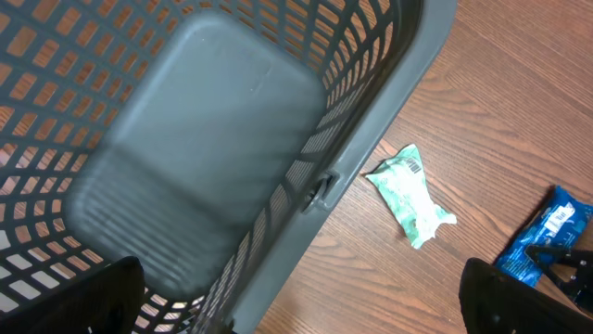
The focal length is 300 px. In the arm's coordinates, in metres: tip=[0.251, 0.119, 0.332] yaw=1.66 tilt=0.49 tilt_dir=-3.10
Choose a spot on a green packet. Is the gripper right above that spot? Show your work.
Green packet: at (398, 179)
Spot straight below the gripper: (292, 234)
Error right in the image ≈ 0.157 m
Error up in the image ≈ 0.030 m
Image right, in the arm's axes = (cos(yaw), sin(yaw)) = (cos(1.66), sin(1.66)) = (-0.089, 0.996)
Image up, in the arm's axes = (-sin(yaw), cos(yaw)) = (-0.996, -0.089)
Move = error right * image right + error up * image up = 0.157 * (-0.089, 0.996) + 0.030 * (-0.996, -0.089) = (-0.044, 0.154) m
New position = tip + move = (0.251, 0.119) + (-0.044, 0.154) = (0.207, 0.273) m
Length of the move = sqrt((-0.044)^2 + 0.154^2) = 0.160 m
Lined up (within 0.02 m)? 0.160 >= 0.02, so no
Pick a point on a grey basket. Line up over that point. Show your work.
Grey basket: at (246, 93)
Spot straight below the gripper: (292, 234)
Error right in the image ≈ -0.063 m
Error up in the image ≈ 0.147 m
Image right, in the arm's axes = (cos(yaw), sin(yaw)) = (cos(1.66), sin(1.66)) = (-0.089, 0.996)
Image up, in the arm's axes = (-sin(yaw), cos(yaw)) = (-0.996, -0.089)
Move = error right * image right + error up * image up = -0.063 * (-0.089, 0.996) + 0.147 * (-0.996, -0.089) = (-0.141, -0.076) m
New position = tip + move = (0.251, 0.119) + (-0.141, -0.076) = (0.110, 0.043) m
Length of the move = sqrt((-0.141)^2 + (-0.076)^2) = 0.160 m
Lined up before the move (within 0.02 m)? 0.160 >= 0.02, so no
